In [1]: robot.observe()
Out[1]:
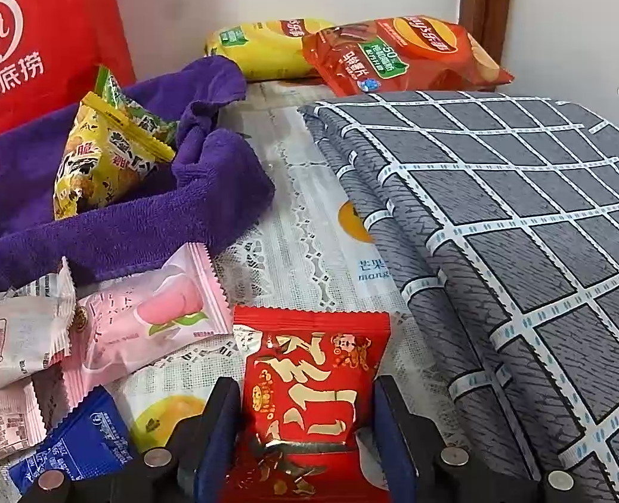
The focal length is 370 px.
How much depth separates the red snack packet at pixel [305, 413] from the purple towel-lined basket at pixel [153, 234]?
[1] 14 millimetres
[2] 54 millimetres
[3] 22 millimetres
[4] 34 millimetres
2

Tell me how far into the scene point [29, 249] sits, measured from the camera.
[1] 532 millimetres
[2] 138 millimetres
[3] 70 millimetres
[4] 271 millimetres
2

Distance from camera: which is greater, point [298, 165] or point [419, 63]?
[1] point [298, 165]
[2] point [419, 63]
2

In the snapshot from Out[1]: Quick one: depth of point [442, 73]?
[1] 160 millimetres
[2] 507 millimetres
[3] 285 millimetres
3

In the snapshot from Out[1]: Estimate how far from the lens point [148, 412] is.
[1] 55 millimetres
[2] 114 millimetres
2

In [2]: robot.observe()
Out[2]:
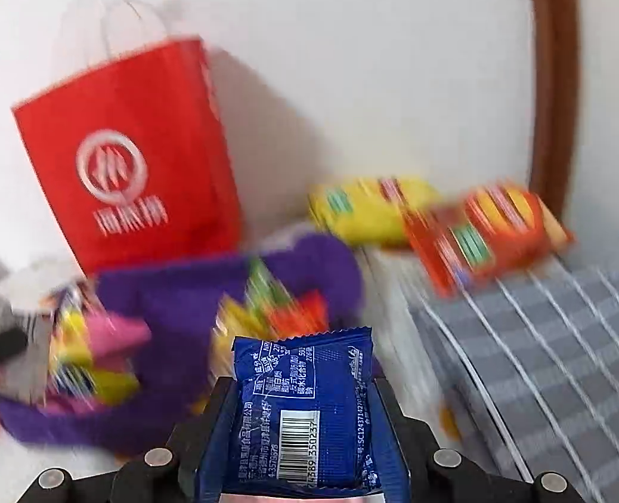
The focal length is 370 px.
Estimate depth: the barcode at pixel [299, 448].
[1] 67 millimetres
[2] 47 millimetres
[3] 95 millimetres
3

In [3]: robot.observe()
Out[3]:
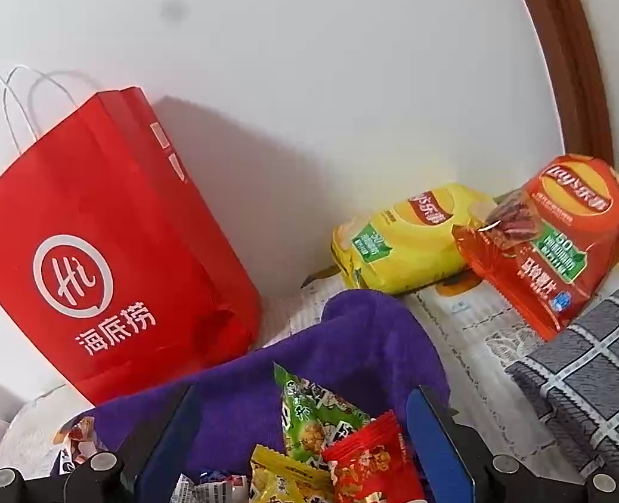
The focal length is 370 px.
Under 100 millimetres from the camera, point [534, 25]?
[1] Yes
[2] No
2

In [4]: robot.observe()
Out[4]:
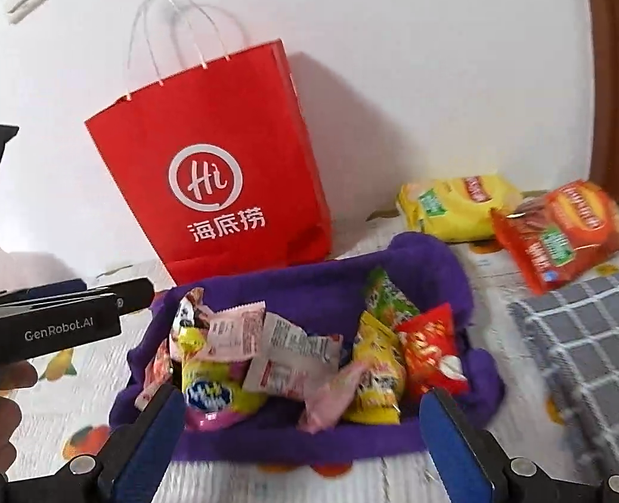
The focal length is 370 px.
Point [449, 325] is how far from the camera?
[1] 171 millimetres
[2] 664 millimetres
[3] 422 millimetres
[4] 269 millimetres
4

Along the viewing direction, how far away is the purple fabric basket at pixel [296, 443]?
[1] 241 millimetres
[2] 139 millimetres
1

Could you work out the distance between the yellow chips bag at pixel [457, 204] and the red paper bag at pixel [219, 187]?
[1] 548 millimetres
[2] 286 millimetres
2

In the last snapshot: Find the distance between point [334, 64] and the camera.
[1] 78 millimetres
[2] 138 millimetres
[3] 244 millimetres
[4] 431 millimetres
4

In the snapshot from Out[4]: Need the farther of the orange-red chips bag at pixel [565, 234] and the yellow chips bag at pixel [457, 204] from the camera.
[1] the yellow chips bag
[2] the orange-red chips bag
1

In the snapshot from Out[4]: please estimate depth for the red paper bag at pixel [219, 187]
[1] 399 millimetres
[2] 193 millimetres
1

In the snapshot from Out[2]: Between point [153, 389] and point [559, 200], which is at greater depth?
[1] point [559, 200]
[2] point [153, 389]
1

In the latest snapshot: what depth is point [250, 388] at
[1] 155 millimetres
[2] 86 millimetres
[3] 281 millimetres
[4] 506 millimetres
3

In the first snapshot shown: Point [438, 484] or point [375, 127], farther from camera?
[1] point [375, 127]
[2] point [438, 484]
1

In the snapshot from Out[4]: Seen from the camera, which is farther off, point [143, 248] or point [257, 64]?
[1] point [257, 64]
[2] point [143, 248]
2

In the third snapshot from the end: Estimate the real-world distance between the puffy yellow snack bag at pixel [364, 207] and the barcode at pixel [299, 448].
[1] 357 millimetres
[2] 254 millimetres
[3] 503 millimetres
1

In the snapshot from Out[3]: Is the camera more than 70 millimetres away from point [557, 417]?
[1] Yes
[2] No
1

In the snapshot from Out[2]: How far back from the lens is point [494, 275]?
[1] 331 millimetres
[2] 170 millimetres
1

